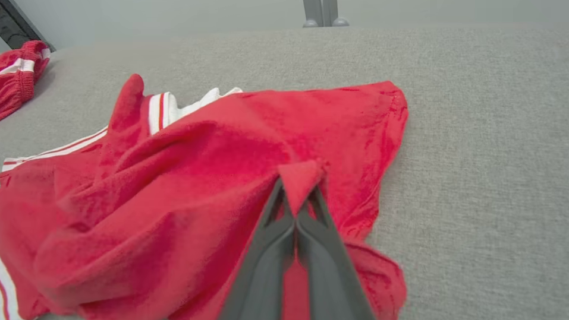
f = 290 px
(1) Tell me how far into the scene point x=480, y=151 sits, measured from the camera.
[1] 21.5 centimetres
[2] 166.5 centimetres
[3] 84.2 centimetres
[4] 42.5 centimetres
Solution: 1
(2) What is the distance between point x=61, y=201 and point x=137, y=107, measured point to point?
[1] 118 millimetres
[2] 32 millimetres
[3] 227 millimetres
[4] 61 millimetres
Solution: 1
